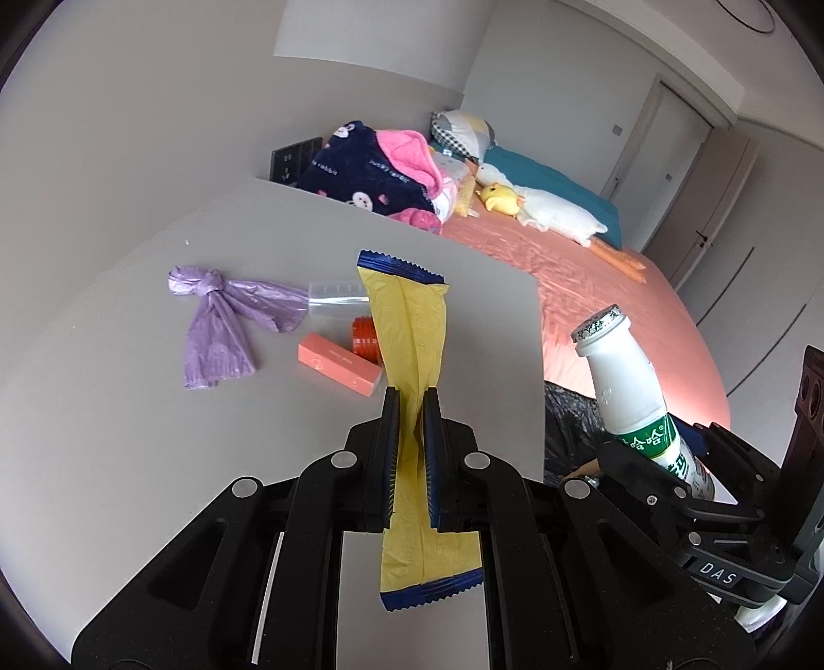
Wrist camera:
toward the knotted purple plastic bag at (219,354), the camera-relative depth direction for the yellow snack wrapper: farther
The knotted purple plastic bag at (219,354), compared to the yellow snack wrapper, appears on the left side in the image.
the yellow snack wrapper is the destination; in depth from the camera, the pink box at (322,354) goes closer
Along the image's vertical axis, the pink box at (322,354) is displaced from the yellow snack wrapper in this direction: up.
